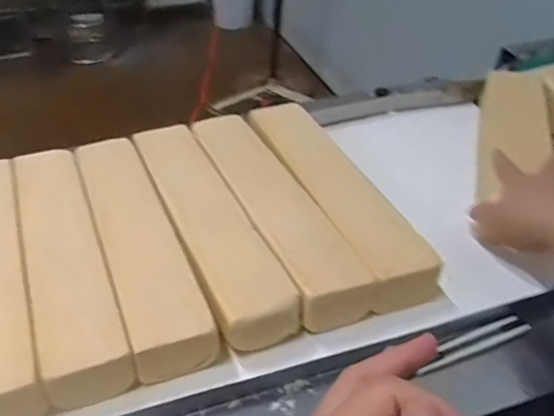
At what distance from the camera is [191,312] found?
18.87 inches

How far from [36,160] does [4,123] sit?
2193mm

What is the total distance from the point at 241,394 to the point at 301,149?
0.323 m

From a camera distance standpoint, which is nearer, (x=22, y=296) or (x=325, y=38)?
(x=22, y=296)

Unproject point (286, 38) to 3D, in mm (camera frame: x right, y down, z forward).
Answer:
(37, -754, 2493)

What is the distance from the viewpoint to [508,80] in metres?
0.805

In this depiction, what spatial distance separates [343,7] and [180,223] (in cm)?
182.3

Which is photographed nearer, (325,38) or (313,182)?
(313,182)

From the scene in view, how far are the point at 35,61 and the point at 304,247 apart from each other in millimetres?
2497

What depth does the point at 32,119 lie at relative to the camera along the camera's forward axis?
2.622 meters

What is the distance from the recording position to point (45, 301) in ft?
1.570

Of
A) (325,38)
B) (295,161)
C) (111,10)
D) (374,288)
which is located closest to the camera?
(374,288)

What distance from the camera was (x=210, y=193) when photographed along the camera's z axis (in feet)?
2.030

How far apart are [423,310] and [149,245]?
0.907ft

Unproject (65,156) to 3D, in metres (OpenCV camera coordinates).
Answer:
(-0.261, -0.065, 0.658)

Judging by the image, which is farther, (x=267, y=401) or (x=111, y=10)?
(x=111, y=10)

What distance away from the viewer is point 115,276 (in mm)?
512

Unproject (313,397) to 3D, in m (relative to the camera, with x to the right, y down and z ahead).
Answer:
(0.030, 0.163, 0.472)

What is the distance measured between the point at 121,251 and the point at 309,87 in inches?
83.81

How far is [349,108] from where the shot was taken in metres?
0.842

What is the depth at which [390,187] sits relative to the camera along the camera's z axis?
0.880 m

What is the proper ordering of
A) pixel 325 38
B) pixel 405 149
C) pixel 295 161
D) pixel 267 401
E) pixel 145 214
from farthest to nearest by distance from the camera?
pixel 325 38
pixel 405 149
pixel 295 161
pixel 145 214
pixel 267 401

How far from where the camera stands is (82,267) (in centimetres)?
51.6
